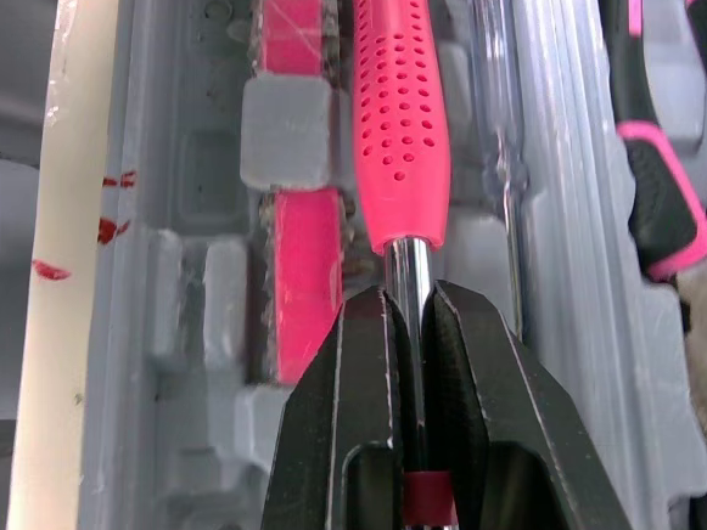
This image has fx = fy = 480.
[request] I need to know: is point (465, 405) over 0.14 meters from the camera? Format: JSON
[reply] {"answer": false}
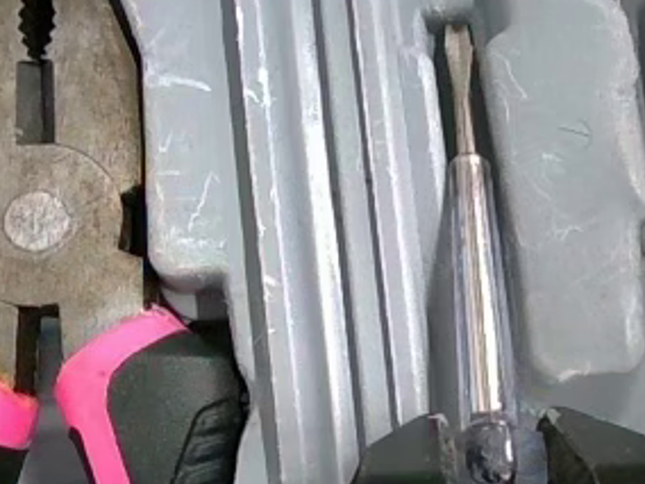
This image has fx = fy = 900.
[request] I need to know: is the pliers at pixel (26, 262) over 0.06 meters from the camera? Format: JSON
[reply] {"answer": true}
